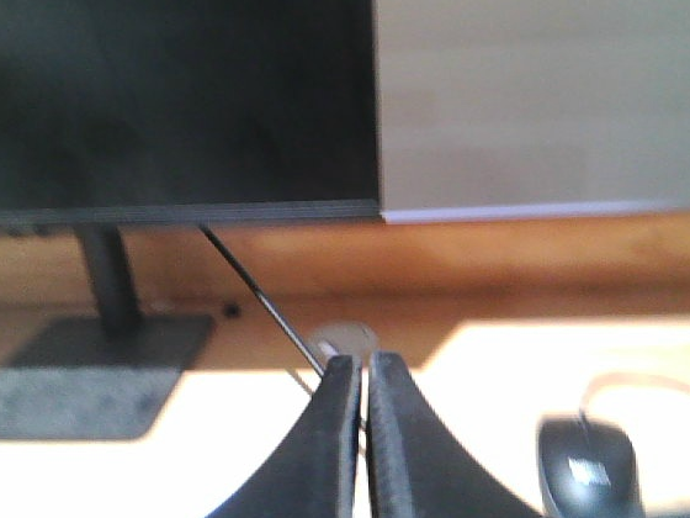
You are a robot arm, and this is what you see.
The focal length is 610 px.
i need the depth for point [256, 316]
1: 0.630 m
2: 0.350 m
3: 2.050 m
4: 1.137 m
1
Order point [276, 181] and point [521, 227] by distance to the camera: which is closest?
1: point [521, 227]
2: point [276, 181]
2
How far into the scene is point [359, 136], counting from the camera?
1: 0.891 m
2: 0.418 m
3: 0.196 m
2
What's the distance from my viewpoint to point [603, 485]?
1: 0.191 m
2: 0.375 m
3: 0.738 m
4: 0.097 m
2
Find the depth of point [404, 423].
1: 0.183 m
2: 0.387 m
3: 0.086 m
3
